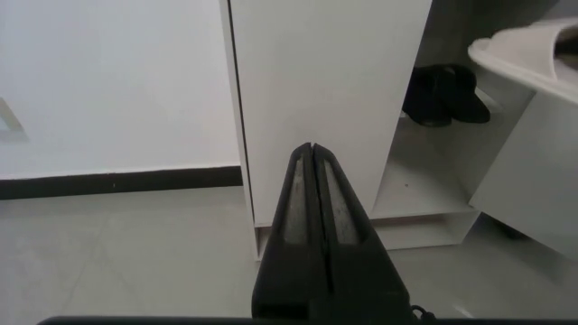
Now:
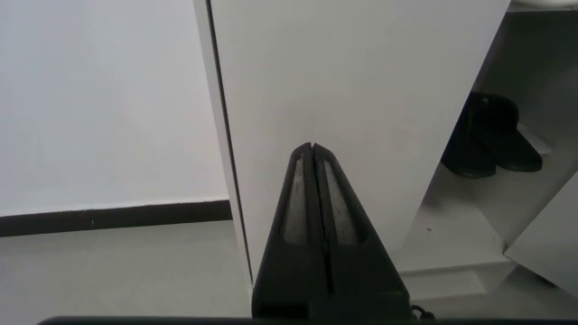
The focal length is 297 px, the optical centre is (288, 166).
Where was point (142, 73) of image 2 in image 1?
[164, 48]
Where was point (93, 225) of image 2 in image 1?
[114, 188]
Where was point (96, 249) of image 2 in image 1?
[117, 208]
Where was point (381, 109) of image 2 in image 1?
[352, 58]
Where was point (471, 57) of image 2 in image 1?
[415, 18]
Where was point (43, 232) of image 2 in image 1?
[71, 194]
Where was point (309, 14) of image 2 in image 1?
out of view
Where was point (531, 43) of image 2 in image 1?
[486, 23]
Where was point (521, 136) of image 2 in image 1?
[475, 97]
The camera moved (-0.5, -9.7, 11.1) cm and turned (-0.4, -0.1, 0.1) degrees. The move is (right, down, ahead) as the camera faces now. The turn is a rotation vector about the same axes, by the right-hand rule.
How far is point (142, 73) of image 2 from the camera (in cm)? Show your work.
In image 1: (164, 48)
Lens distortion: small
Without the rotation = (164, 48) rotated by (0.4, 0.1, -0.1) degrees = (164, 46)
Disparity in y = 46 - 73 = -27 px
Pixels from centre = 46 - 166 = -120 px
Depth = (focal length × move down - pixels from centre × move ahead) / disparity = (297 × (-9.7) - (-120) × 11.1) / (-27) = (-2880.9 - (-1332)) / (-27) = -1548.9 / (-27) = 57.4 cm
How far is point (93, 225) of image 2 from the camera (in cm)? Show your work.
In image 1: (114, 188)
Lens distortion: small
Without the rotation = (114, 188) rotated by (0.4, 0.1, -0.1) degrees = (115, 186)
Disparity in y = 186 - 225 = -39 px
Pixels from centre = 186 - 166 = 20 px
Depth = (focal length × move down - pixels from centre × move ahead) / disparity = (297 × (-9.7) - 20 × 11.1) / (-39) = (-2880.9 - 222) / (-39) = -3102.9 / (-39) = 79.6 cm
